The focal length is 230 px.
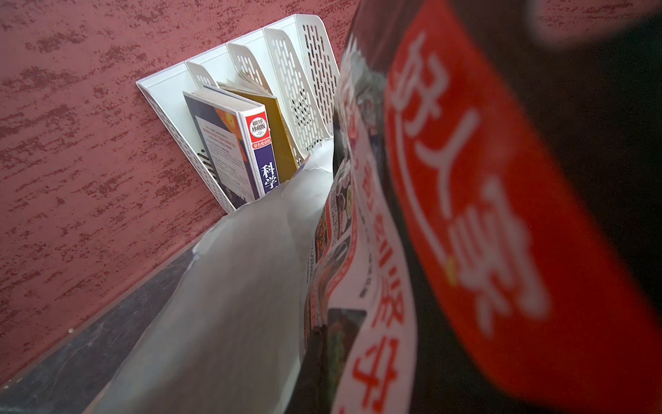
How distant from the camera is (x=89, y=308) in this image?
44.0cm

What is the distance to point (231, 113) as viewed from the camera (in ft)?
0.957

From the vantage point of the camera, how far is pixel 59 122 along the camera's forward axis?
12.48 inches

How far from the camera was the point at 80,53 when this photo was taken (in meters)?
0.304

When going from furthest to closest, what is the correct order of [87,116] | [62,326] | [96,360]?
1. [62,326]
2. [96,360]
3. [87,116]

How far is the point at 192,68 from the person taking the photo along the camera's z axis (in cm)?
37.5

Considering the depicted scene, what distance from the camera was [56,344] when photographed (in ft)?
1.340

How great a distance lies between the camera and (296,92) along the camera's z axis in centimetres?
48.8

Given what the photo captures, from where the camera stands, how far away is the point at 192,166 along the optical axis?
0.464 meters

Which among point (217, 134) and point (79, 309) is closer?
point (217, 134)

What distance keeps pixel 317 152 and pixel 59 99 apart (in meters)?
0.381

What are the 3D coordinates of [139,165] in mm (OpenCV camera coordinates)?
(-327, -65, 402)

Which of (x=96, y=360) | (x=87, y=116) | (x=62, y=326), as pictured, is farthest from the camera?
(x=62, y=326)

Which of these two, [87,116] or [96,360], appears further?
[96,360]

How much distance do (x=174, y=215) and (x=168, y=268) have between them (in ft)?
0.329

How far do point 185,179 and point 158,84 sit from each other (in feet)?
0.549

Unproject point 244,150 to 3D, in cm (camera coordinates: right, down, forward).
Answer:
(-11.3, -6.9, 31.4)

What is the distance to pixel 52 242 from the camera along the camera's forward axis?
0.365m

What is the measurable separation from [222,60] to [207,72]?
83 millimetres

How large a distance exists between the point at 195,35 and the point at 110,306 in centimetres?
47.8

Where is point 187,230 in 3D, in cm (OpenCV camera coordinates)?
(-31.1, 5.3, 51.4)

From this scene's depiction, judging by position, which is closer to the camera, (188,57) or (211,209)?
(188,57)

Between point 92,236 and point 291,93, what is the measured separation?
437 millimetres
